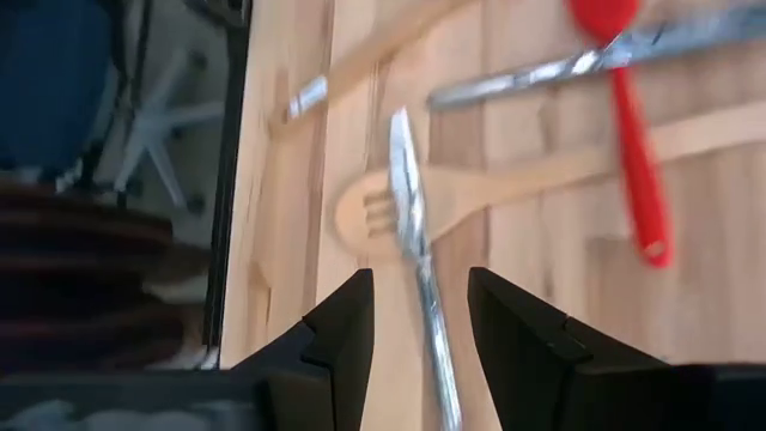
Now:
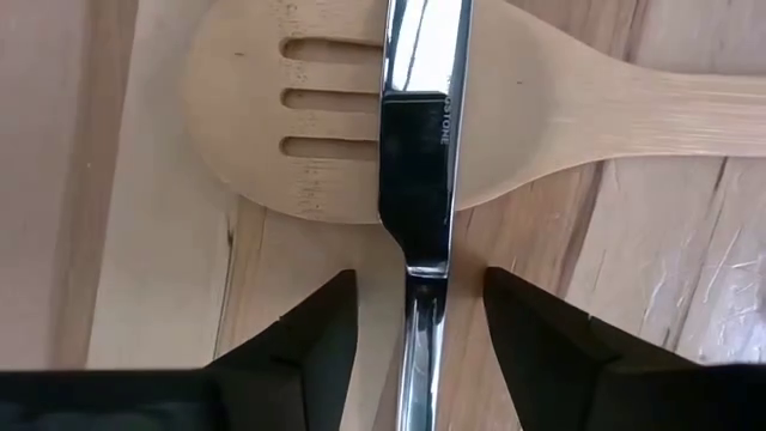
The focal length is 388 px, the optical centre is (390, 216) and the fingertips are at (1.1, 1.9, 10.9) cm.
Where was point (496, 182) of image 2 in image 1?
[440, 226]
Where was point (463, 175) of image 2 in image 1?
[429, 228]
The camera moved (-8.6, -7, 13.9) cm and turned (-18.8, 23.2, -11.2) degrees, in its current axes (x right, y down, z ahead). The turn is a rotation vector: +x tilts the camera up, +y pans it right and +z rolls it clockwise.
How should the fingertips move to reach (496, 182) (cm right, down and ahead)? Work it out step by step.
In image 1: (440, 226)
Lens distortion: small
Corrected for the turn = (440, 226) rotated by (18.8, -23.2, 11.2) degrees = (288, 86)
Parallax in x = 288 − 496 = -208 px
Pixels from centre = 288 − 390 = -102 px
Depth = (focal length × move right − pixels from centre × move ahead) / parallax = (388 × (-8.6) − (-102) × 13.9) / (-208) = (-3336.8 − (-1417.8)) / (-208) = -1919 / (-208) = 9.2 cm
Right of the camera = (x − centre x) × depth / focal length = (496 − 390) × 9.2 / 388 = 2.5 cm
Down from the camera = (y − centre y) × depth / focal length = (182 − 216) × 9.2 / 388 = -0.8 cm
From the fingertips = (right, down, depth) − fingertips = (2.5, -0.8, 9.2) − (1.1, 1.9, 10.9) = (1.4, -2.7, -1.7) cm
Between the fingers? no
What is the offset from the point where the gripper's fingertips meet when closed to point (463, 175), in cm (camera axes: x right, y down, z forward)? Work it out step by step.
In image 1: (429, 228)
Lens distortion: small
Corrected for the turn = (429, 228) rotated by (18.8, -23.2, 11.2) degrees = (276, 85)
Parallax in x = 276 − 463 = -187 px
Pixels from centre = 276 − 390 = -114 px
Depth = (focal length × move right − pixels from centre × move ahead) / parallax = (388 × (-8.6) − (-114) × 13.9) / (-187) = (-3336.8 − (-1584.6)) / (-187) = -1752.2 / (-187) = 9.4 cm
Right of the camera = (x − centre x) × depth / focal length = (463 − 390) × 9.4 / 388 = 1.8 cm
Down from the camera = (y − centre y) × depth / focal length = (175 − 216) × 9.4 / 388 = -1.0 cm
From the fingertips = (right, down, depth) − fingertips = (1.8, -1.0, 9.4) − (1.1, 1.9, 10.9) = (0.7, -2.9, -1.5) cm
Between the fingers? no
